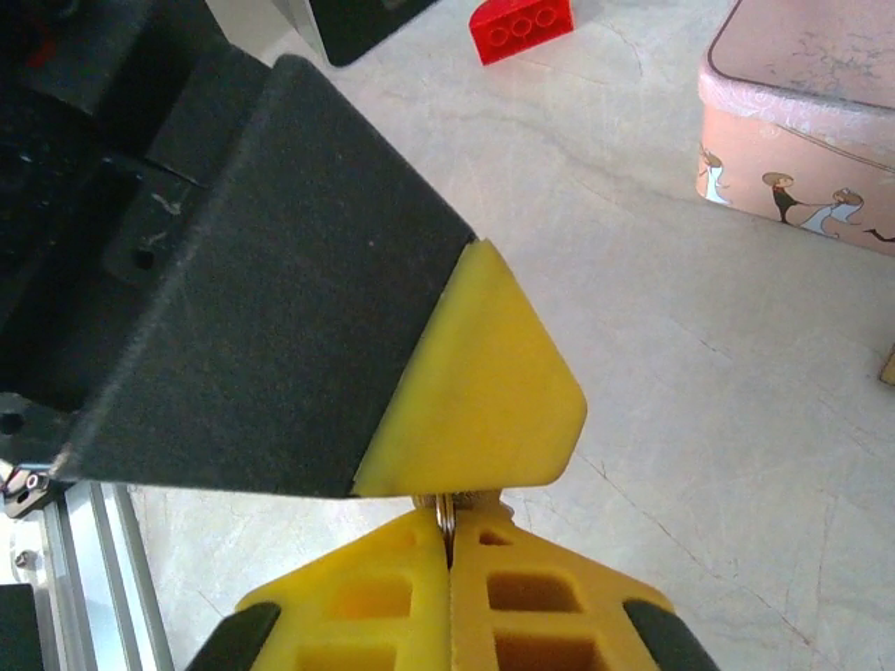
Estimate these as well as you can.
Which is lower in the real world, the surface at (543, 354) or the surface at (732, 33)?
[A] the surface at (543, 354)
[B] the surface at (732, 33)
B
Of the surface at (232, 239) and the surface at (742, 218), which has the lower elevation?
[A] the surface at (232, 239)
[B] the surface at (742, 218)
B
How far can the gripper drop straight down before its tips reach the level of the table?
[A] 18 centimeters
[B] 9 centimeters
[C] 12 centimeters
A
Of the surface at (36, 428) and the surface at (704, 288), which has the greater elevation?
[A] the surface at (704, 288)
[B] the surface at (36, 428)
B
